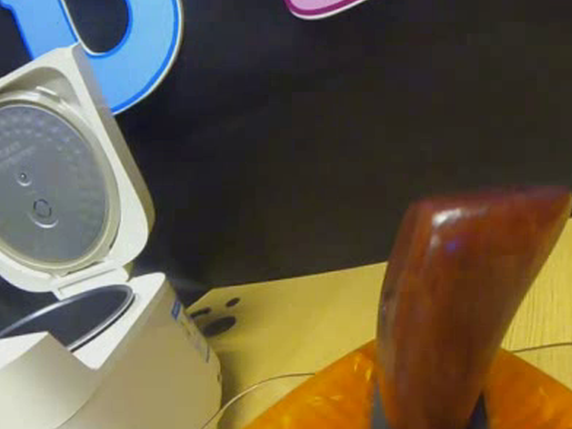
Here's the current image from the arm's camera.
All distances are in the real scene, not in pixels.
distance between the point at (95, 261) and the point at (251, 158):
230 millimeters
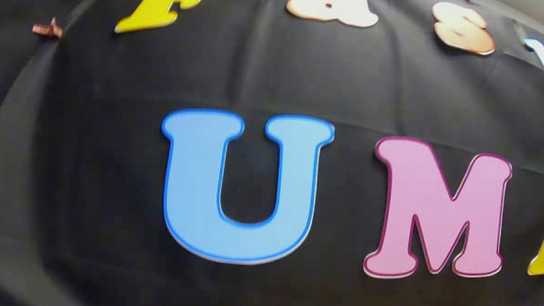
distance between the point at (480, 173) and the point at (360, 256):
339 millimeters
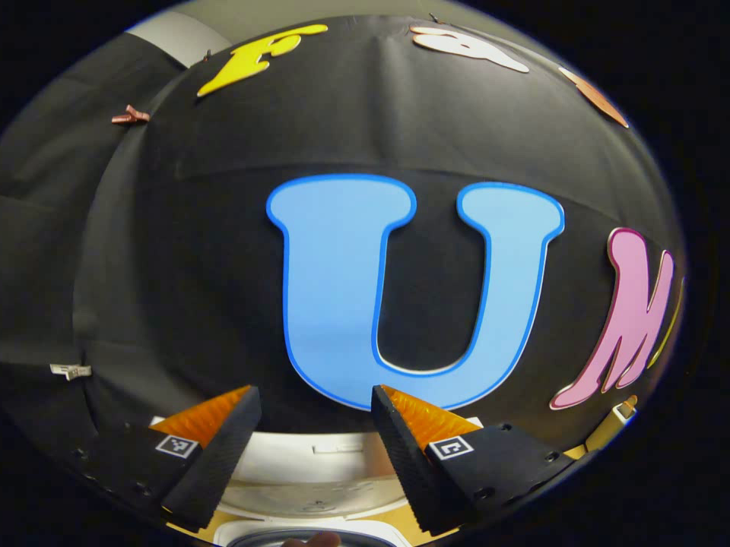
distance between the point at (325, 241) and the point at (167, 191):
335 millimeters
